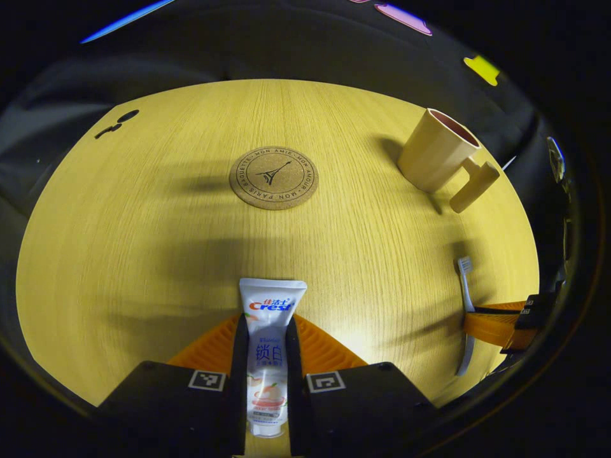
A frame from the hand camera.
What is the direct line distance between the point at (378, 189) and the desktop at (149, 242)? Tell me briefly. About 24.1 cm.
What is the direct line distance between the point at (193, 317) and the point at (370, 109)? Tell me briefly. About 44.9 cm.
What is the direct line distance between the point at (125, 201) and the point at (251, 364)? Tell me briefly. About 21.7 cm.
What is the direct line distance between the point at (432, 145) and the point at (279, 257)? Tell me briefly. About 20.1 cm.
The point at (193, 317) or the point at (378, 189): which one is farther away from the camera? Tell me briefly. The more distant is the point at (378, 189).
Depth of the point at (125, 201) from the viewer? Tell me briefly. 15.4 cm, roughly.
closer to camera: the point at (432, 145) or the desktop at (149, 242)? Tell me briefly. The closer one is the desktop at (149, 242).
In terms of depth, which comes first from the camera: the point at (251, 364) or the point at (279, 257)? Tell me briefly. The point at (251, 364) is closer.
